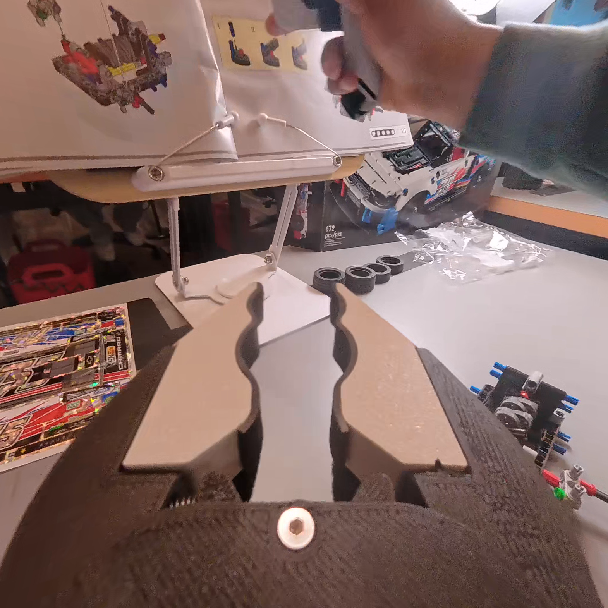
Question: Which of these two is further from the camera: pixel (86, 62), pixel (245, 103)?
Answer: pixel (245, 103)

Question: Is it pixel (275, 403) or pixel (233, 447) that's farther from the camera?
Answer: pixel (275, 403)

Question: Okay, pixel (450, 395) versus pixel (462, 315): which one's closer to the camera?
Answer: pixel (450, 395)

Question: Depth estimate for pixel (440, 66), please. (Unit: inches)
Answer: 8.8

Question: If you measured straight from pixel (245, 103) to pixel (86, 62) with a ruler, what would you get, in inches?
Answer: 4.9

